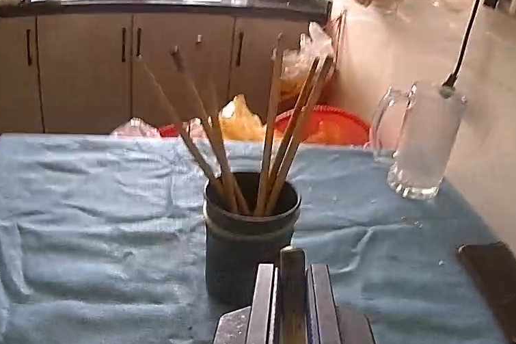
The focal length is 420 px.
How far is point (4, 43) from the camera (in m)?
1.225
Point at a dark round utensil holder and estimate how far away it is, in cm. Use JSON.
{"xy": [237, 241], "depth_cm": 32.6}
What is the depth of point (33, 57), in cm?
128.9
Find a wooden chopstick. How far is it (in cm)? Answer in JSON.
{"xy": [302, 117], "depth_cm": 36.8}
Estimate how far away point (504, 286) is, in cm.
42.8
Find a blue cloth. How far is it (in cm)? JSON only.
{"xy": [59, 272], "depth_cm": 35.0}
